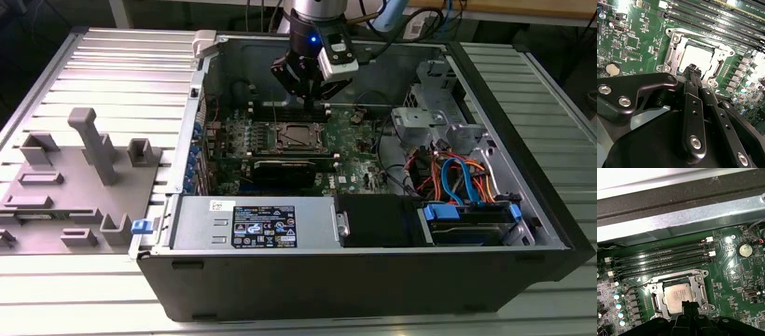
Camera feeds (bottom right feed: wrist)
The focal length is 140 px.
Roughly how far is point (x=640, y=179) from the cpu cover at (x=700, y=291) in the actual scene in metres?
Answer:
0.207
Out of point (x=611, y=321) and point (x=758, y=178), which one is the farther away?
Answer:
point (x=611, y=321)
Tell me how far it is between point (x=758, y=178) and point (x=677, y=245). Give it in metres.
Answer:
0.155
Which of these is closer to the viewer: point (x=732, y=176) or point (x=640, y=179)?
Answer:
point (x=732, y=176)
distance camera the cpu cover at (x=700, y=291)
Give it in metres.
Answer:
0.208
